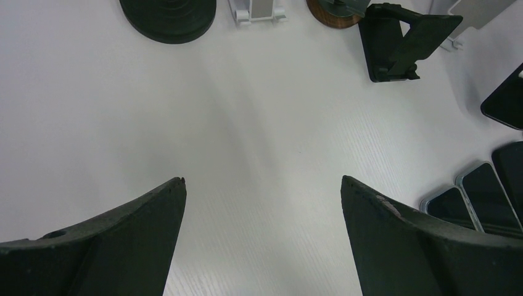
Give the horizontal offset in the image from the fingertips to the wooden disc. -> 4.1 inches to the right.
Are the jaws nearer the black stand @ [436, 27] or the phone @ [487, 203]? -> The black stand.
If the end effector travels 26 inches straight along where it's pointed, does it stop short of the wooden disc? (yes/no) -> No.
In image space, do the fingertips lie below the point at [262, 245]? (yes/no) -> No.
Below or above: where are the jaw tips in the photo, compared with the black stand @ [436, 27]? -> Below.
